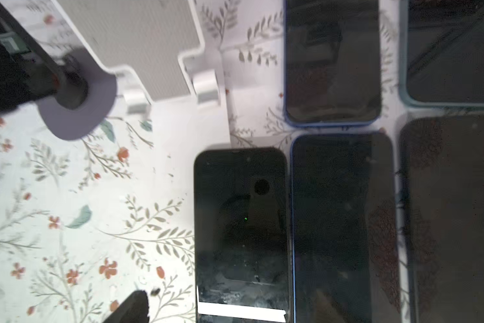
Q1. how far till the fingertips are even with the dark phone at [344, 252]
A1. Estimated 5.4 centimeters.

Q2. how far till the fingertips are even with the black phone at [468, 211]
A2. Estimated 5.8 centimeters.

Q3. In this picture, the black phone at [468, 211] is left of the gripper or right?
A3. Confirmed: right.

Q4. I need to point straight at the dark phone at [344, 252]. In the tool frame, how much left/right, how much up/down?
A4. Go 8.2 centimeters right and 2.6 centimeters down.

